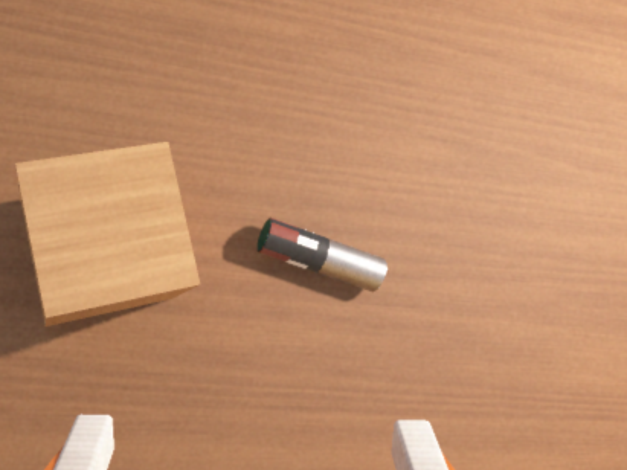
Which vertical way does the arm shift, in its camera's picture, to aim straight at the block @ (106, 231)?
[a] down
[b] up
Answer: [b]
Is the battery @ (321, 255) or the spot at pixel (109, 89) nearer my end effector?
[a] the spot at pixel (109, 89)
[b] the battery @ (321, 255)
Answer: [b]
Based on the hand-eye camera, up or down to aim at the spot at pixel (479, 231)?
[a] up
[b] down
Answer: [a]
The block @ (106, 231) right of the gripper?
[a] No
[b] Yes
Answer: [a]
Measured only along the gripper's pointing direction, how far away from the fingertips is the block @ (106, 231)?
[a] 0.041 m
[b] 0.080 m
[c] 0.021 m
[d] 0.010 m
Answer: [a]
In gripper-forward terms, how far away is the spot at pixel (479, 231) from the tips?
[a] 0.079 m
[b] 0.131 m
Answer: [b]
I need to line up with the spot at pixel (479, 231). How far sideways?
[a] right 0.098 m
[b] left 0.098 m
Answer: [a]
